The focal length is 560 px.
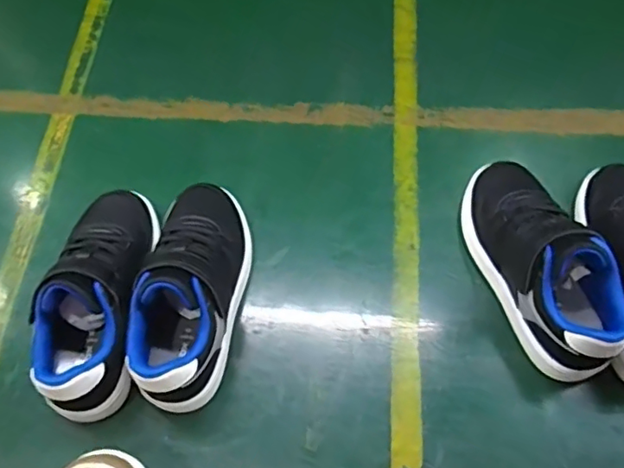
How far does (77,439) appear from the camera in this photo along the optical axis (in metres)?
0.44

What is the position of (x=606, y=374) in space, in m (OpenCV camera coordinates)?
(0.234, 0.112, 0.445)

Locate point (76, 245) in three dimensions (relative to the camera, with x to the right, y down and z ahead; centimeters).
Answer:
(-18.8, 0.9, 44.6)

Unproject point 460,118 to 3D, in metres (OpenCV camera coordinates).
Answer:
(0.149, -0.116, 0.562)

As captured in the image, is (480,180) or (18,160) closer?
(480,180)

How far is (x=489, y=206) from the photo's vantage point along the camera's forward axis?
0.48 metres

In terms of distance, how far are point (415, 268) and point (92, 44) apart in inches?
17.02

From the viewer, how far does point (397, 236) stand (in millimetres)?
511

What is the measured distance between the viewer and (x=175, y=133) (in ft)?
1.83

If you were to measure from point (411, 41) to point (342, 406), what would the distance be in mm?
391

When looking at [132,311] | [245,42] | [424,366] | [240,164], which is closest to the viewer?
[132,311]

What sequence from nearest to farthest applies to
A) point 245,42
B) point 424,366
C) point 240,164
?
point 424,366
point 240,164
point 245,42

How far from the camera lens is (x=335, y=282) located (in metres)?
0.50

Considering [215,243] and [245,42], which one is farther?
[245,42]

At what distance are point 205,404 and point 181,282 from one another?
113mm

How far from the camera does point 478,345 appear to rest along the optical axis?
46.1cm

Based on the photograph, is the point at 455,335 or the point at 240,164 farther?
the point at 240,164

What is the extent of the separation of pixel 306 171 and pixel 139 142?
0.548ft

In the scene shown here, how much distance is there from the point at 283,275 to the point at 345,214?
0.08 metres

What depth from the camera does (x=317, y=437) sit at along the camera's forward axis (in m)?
0.44

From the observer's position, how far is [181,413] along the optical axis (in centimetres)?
45.0

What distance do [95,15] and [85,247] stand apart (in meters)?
0.33

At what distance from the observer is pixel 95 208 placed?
1.623 feet
